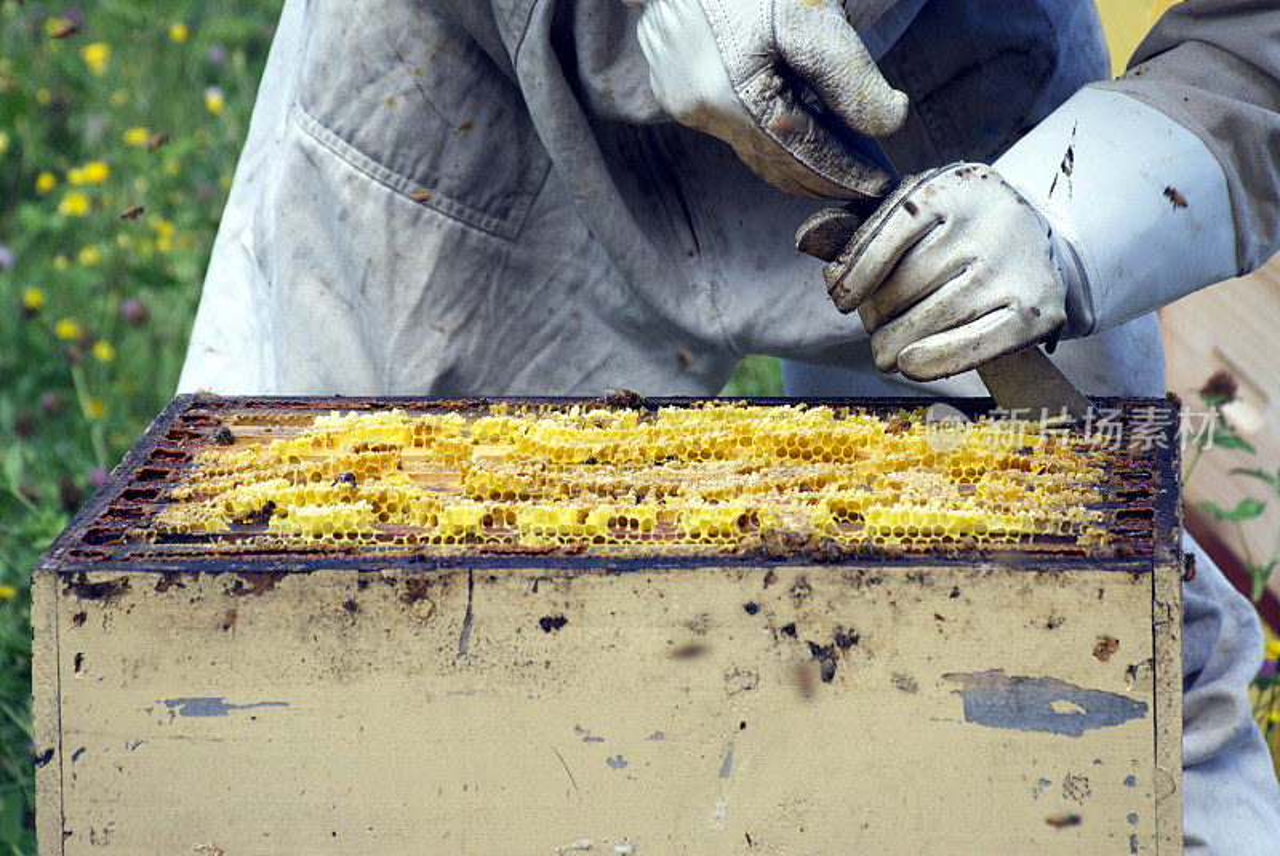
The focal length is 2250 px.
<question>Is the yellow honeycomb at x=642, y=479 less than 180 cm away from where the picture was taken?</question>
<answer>yes</answer>
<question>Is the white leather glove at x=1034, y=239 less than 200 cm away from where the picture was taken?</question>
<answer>yes</answer>
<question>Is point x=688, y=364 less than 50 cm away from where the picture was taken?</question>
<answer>no</answer>
